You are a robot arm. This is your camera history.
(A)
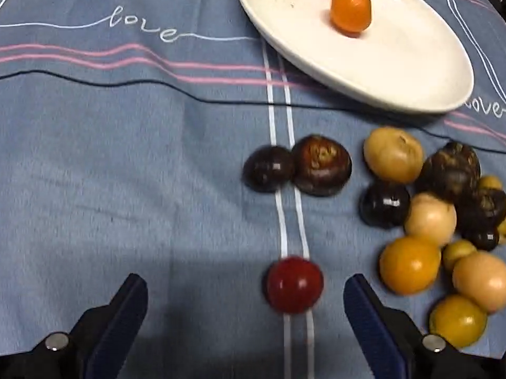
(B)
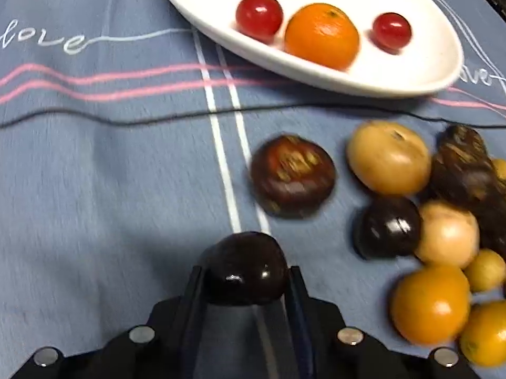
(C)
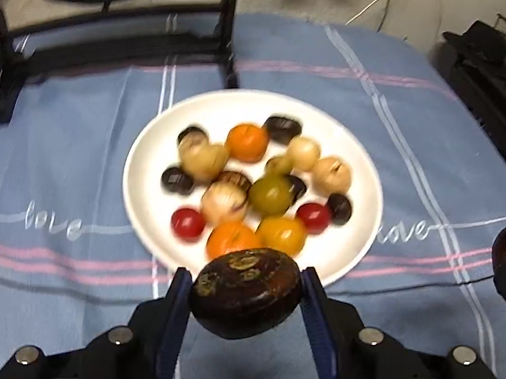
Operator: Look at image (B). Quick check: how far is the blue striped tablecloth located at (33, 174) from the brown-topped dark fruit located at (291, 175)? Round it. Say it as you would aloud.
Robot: twelve centimetres
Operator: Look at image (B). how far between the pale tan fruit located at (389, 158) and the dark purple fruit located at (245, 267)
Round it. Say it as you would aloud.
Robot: nine centimetres
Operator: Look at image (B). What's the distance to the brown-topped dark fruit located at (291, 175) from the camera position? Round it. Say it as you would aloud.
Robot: fourteen centimetres
